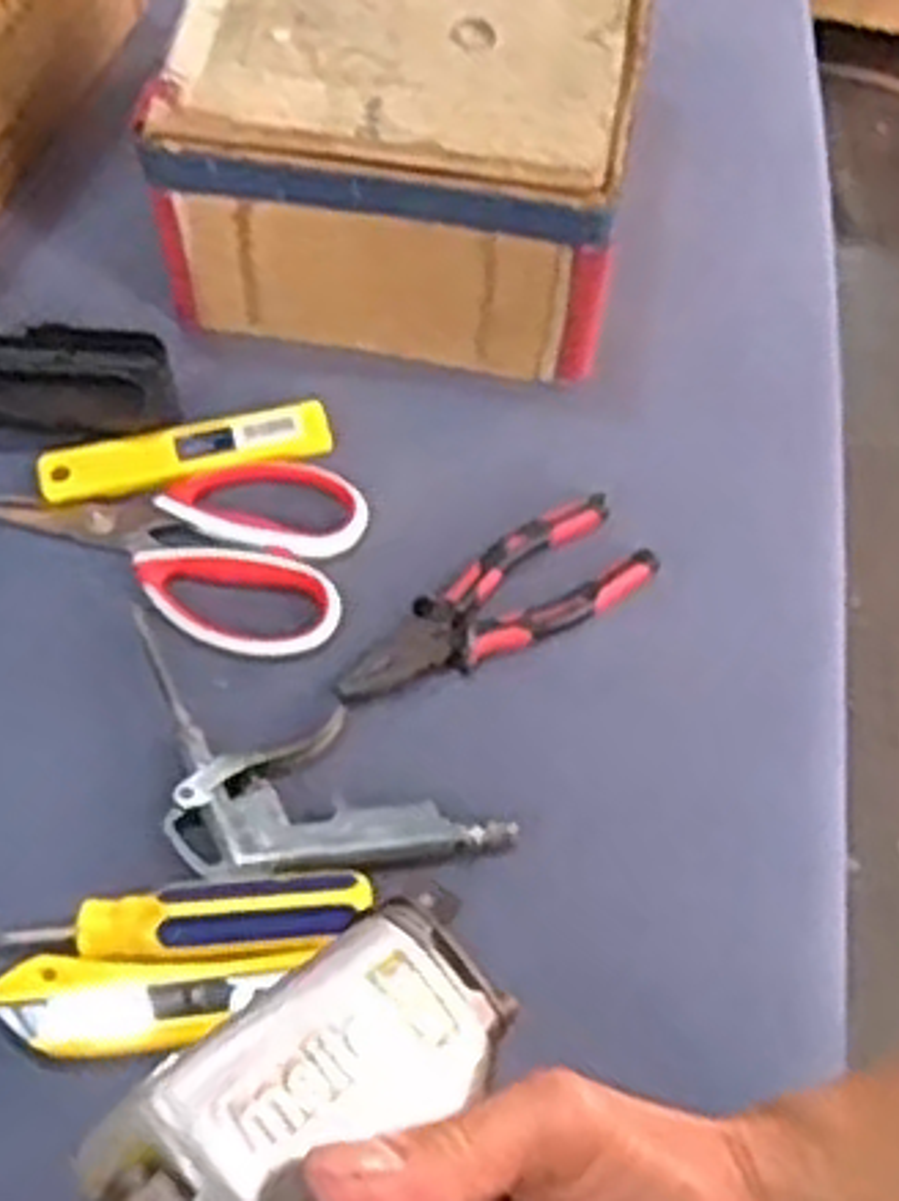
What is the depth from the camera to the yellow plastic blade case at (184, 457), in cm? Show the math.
Opposite edges: (36, 483), (332, 425)
True size across the line of sight ≈ 14.1 cm
Size in the image = √((332 - 36)² + (483 - 425)²) = 302 px
Focal length ≈ 1550 px
Depth = focal length × true size / size in the image = 1550 × 14.1 / 302 = 72.4 cm
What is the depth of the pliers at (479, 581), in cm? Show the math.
Opposite edges: (373, 699), (576, 499)
True size across the line of sight ≈ 12.7 cm
Size in the image = √((576 - 373)² + (699 - 499)²) = 285 px
Depth = focal length × true size / size in the image = 1550 × 12.7 / 285 = 69.1 cm
